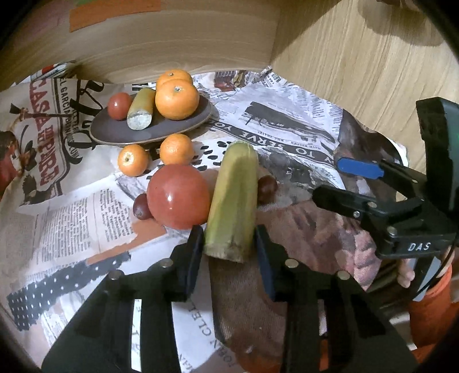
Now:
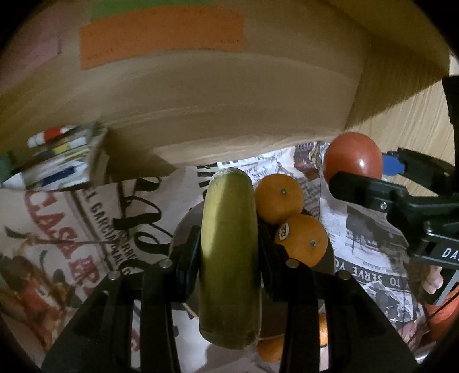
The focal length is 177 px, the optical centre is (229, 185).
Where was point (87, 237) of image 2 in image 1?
[54, 109]
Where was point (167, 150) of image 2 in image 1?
[114, 74]
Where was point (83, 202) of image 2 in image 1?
[58, 86]
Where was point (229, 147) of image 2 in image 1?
[156, 71]
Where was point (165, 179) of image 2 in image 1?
[107, 85]
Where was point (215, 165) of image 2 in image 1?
[146, 84]
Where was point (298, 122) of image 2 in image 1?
[214, 53]
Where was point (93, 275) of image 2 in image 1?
[50, 145]
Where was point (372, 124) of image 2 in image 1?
[289, 53]
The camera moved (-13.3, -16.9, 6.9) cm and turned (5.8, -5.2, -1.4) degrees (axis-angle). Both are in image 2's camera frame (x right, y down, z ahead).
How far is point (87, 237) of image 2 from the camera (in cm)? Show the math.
In image 1: (54, 109)
Lens distortion: too large to triangulate
Depth ≈ 13.0 cm
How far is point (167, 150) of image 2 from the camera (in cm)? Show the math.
In image 1: (114, 74)
Lens distortion: too large to triangulate
Depth ≈ 24.9 cm
